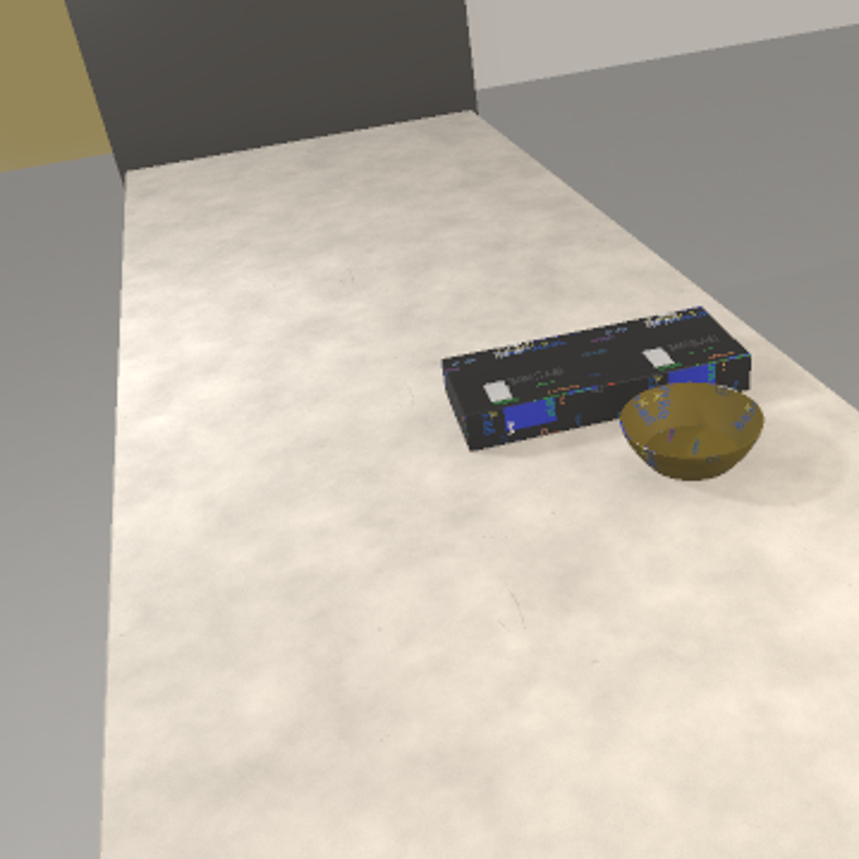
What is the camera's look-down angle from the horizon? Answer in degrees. 32°.
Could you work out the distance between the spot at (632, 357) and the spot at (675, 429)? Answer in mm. 77 mm.
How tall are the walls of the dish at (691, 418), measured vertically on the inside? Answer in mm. 30 mm.
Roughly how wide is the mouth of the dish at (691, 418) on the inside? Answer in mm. 103 mm.
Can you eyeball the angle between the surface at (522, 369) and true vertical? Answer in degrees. 90°.
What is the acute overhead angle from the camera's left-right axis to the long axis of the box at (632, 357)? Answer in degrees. 10°.
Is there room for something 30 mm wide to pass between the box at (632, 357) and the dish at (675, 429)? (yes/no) No.
